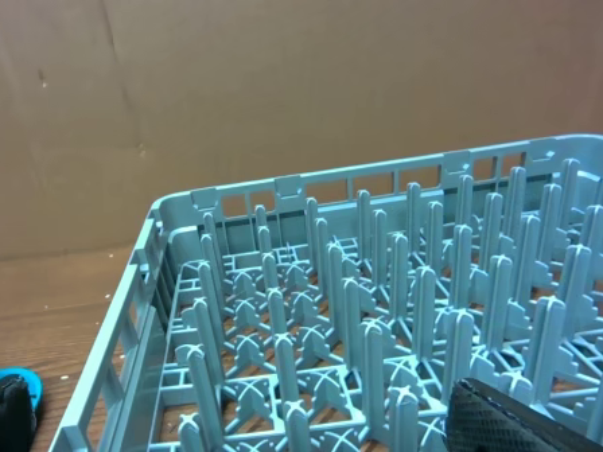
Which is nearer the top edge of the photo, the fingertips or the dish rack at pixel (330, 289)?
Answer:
the dish rack at pixel (330, 289)
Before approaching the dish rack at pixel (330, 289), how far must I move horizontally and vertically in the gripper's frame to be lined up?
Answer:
7.7 centimeters right; 12.2 centimeters down
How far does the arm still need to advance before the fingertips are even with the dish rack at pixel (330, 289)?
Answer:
~25.1 centimeters
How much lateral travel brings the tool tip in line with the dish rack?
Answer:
7.7 centimeters right
